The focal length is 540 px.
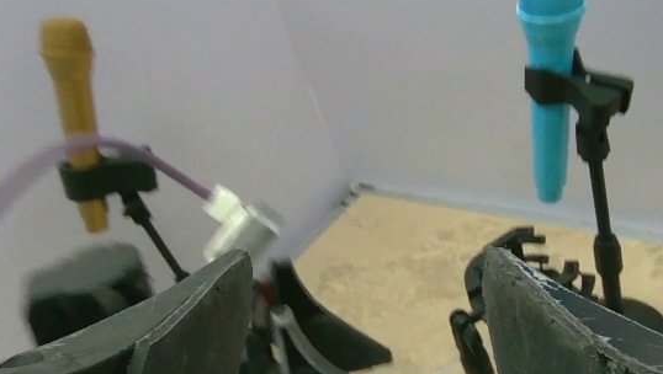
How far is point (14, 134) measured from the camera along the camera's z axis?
648 millimetres

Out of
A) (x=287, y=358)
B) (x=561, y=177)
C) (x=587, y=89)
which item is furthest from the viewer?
(x=561, y=177)

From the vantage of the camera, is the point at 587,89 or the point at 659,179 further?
the point at 659,179

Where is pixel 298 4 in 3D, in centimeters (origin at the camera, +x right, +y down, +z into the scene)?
(-5.0, -29.0, 85.6)

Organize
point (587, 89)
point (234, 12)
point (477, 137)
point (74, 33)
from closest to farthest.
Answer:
point (587, 89), point (74, 33), point (477, 137), point (234, 12)

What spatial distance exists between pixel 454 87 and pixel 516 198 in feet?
0.64

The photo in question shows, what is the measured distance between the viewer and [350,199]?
1.02 meters

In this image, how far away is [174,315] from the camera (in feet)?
0.31

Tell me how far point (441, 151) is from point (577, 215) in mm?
227

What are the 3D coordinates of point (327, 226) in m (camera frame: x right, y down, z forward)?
(-0.006, 0.071, 0.945)

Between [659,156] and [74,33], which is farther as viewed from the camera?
[659,156]

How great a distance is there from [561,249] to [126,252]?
56.2 centimetres

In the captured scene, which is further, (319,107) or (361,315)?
(319,107)

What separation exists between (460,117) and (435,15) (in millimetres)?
155

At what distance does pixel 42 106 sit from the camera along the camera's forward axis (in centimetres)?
66.6

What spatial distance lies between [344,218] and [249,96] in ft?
0.86

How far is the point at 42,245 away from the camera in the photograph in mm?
684

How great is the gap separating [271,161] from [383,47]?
10.75 inches

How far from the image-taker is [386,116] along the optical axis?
0.88 m

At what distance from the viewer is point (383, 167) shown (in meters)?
0.96

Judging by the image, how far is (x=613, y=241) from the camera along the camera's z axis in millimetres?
474

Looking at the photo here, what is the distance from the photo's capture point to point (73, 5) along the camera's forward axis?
26.59 inches

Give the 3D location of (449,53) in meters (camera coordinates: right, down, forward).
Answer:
(0.161, -0.182, 0.723)
